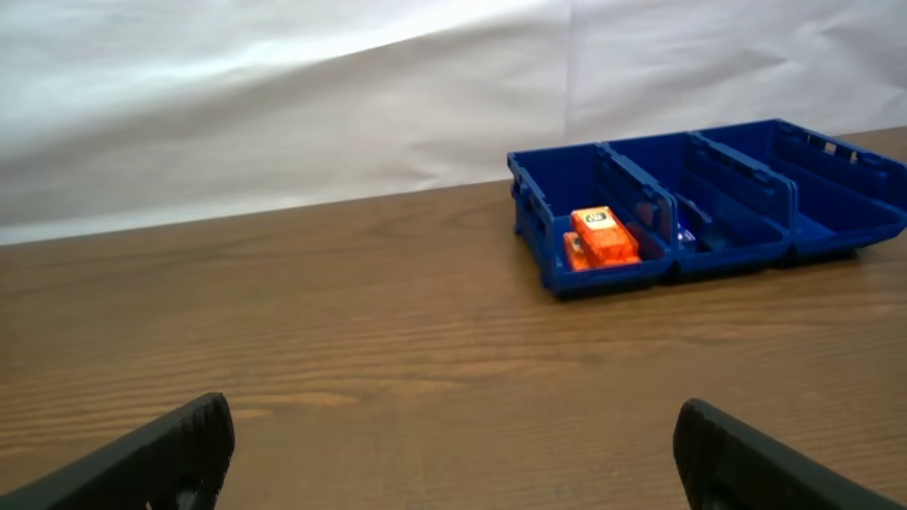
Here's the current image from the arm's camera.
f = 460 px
nearest to gripper (the orange box at 610,242 | the blue tray at 780,196): the orange box
